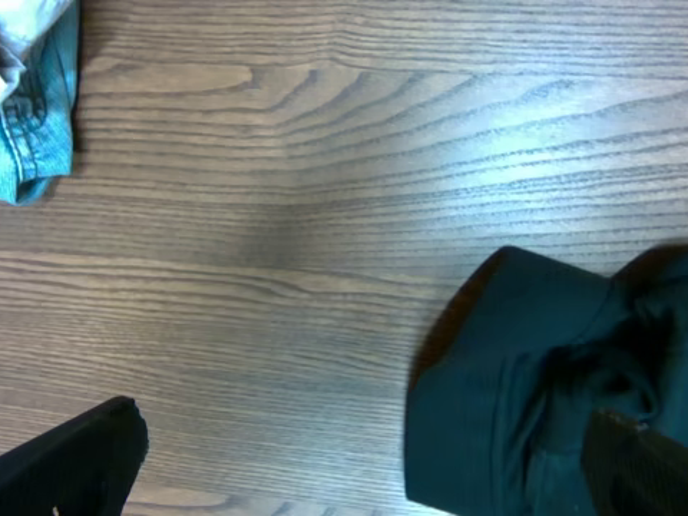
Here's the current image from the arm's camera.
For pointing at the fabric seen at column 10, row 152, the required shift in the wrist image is up.
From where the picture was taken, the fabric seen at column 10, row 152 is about 25.1 centimeters away.
